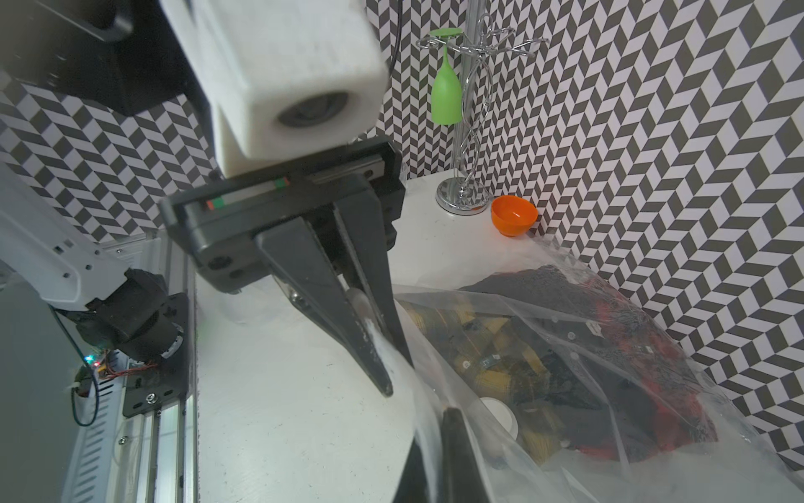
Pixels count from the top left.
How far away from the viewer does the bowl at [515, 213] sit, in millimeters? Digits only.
684
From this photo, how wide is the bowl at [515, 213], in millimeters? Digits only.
103
